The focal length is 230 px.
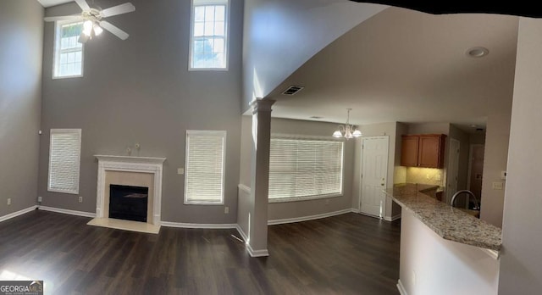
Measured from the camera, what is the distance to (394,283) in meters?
3.04

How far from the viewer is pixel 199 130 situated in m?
5.22

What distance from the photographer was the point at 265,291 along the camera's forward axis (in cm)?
282

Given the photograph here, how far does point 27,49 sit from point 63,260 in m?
5.19

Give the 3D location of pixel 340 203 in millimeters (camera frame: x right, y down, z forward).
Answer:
(1919, 1566, 6465)

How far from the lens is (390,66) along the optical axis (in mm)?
2035

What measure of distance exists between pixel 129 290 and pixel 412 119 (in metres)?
6.01

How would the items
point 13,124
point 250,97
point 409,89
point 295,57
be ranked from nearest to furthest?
1. point 295,57
2. point 409,89
3. point 250,97
4. point 13,124

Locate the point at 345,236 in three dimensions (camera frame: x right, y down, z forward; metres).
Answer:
(1.51, 1.80, 4.73)

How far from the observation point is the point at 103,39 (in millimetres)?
5473

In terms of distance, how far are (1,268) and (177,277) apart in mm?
2303

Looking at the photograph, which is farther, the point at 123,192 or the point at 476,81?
the point at 123,192

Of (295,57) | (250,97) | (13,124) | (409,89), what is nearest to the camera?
(295,57)

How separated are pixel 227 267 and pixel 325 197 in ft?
11.5

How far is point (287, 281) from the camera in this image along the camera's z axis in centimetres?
305

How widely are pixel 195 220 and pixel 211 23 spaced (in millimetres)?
4539

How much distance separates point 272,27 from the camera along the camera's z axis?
308cm

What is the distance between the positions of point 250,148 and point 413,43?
156 inches

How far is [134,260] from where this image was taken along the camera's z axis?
136 inches

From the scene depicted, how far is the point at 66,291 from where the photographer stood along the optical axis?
104 inches

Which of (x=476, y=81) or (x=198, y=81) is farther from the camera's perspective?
(x=198, y=81)

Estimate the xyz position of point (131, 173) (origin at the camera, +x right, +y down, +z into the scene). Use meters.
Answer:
(-3.15, 0.58, 5.26)
